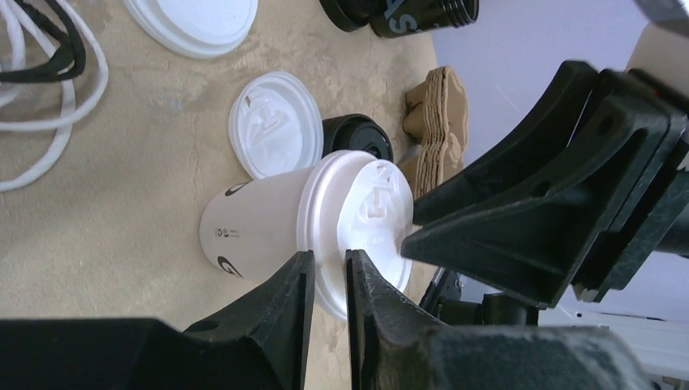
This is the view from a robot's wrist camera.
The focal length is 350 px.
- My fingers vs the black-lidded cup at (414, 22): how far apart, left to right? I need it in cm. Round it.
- right: 8 cm
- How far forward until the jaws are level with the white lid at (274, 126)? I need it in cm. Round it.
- 15 cm
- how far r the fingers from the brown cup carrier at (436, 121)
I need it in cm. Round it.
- 33 cm
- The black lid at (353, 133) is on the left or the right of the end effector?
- right
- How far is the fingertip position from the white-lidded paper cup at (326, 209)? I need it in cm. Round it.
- 2 cm
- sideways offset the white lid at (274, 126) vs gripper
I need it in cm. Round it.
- left: 5 cm
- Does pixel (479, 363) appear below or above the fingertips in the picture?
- below
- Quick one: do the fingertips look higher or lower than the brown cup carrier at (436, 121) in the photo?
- lower
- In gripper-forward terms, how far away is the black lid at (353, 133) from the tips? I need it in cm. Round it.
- 17 cm
